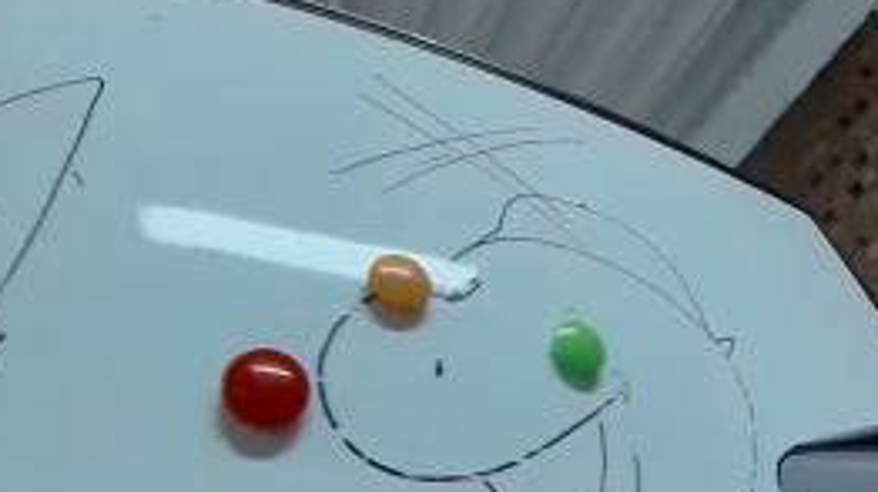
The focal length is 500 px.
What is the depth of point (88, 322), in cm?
14.7
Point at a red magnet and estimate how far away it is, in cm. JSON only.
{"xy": [263, 396], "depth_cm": 15.3}
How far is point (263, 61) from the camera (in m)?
0.294
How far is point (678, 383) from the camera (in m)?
0.274
